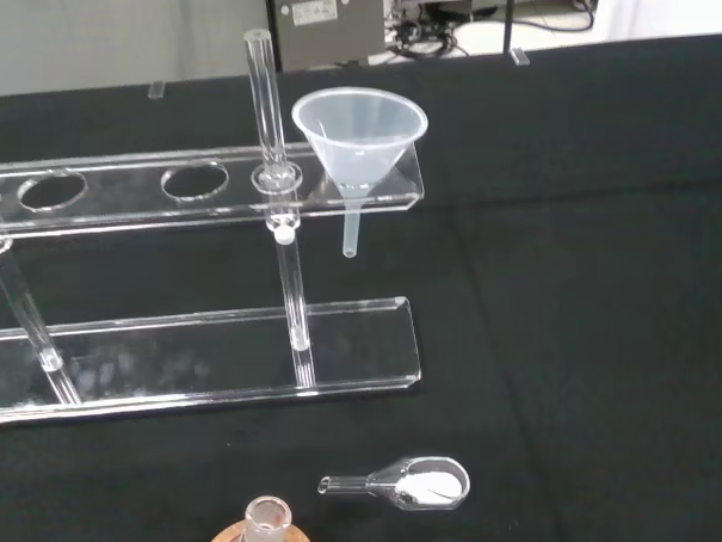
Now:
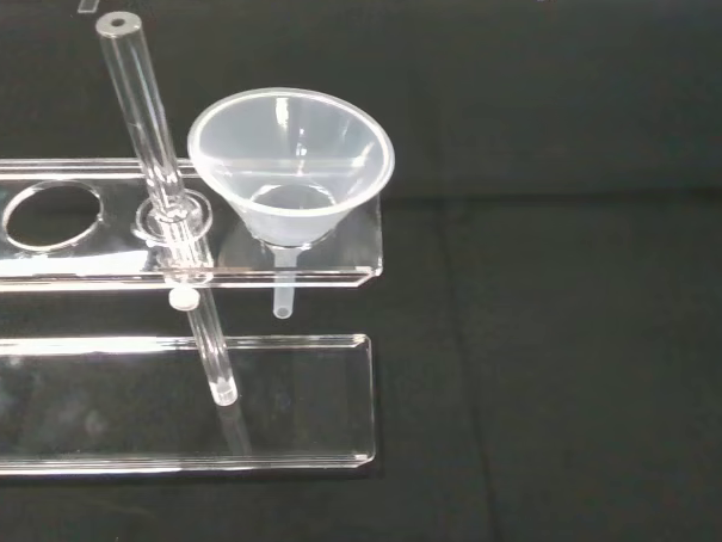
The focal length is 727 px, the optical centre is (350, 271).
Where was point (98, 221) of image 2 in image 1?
[225, 183]
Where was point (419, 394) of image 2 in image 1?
[450, 337]
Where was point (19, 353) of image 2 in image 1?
[138, 327]
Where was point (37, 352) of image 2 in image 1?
[152, 326]
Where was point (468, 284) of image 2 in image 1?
[481, 261]
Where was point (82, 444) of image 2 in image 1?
[194, 384]
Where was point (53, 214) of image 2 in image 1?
[189, 184]
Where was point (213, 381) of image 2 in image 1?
[291, 330]
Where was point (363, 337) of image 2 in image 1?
[403, 299]
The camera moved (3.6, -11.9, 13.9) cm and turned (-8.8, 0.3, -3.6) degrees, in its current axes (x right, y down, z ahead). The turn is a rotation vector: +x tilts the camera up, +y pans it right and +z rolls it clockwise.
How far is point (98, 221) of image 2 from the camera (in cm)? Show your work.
Same point in image 1: (225, 183)
Lens distortion: small
With the camera's turn undone = (225, 183) rotated by (8.8, -0.3, 3.6) degrees = (227, 58)
Shift in y = 58 - 221 = -163 px
Pixels from centre = 58 - 271 = -213 px
Depth = (focal length * move down - pixels from centre * move ahead) / shift = (727 * (-11.9) - (-213) * 13.9) / (-163) = (-8651.3 - (-2960.7)) / (-163) = -5690.6 / (-163) = 34.9 cm
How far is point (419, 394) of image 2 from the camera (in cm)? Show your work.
Same point in image 1: (450, 337)
Lens distortion: small
With the camera's turn undone = (450, 337) rotated by (8.8, -0.3, 3.6) degrees = (445, 231)
Shift in y = 231 - 394 = -163 px
Pixels from centre = 231 - 271 = -40 px
Depth = (focal length * move down - pixels from centre * move ahead) / shift = (727 * (-11.9) - (-40) * 13.9) / (-163) = (-8651.3 - (-556)) / (-163) = -8095.3 / (-163) = 49.7 cm
